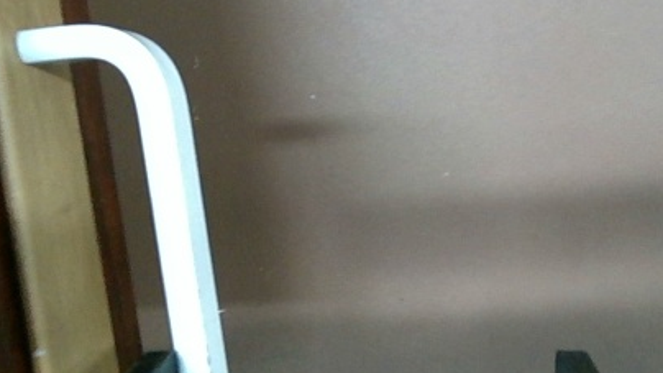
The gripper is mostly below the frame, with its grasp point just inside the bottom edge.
Tell me whether the hand should shift up or down, as the wrist camera sees it, to point at the white U-shaped handle. -> Up.
Horizontally speaking, is the white U-shaped handle right of the tool tip? -> No.
